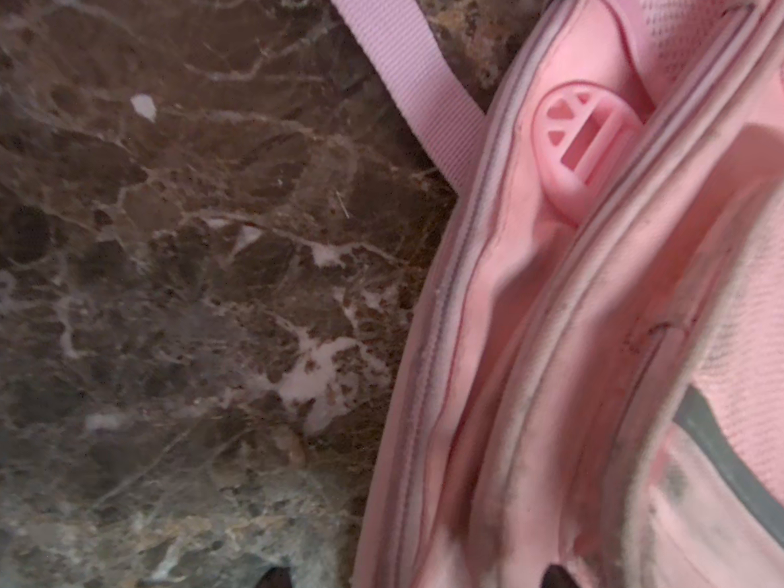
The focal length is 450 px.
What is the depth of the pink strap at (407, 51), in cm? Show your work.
Actual size ≈ 2.1 cm
Edge pixels: (377, 72), (432, 35)
Size in the image = √((432 - 377)² + (72 - 35)²) = 66 px
Depth = focal length · actual size / size in the image = 450 · 2.1 / 66 = 14.3 cm
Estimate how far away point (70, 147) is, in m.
0.120
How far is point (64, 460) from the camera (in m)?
0.119
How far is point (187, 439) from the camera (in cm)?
12.6
